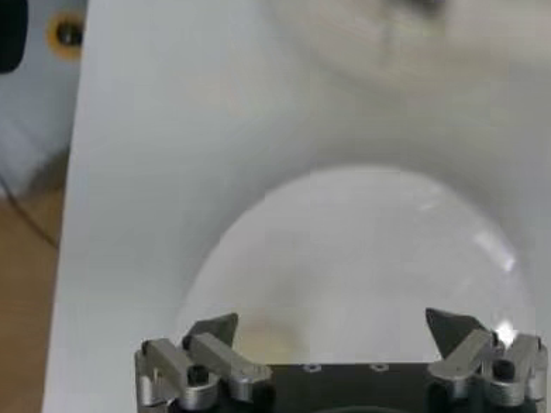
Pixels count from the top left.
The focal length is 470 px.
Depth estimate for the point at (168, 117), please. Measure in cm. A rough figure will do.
39cm
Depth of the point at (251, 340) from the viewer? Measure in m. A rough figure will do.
0.38m
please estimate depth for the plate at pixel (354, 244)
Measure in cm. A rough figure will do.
39cm
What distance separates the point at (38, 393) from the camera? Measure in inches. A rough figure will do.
41in
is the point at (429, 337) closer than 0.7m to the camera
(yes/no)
yes
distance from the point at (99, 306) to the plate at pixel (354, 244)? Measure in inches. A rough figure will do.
8in
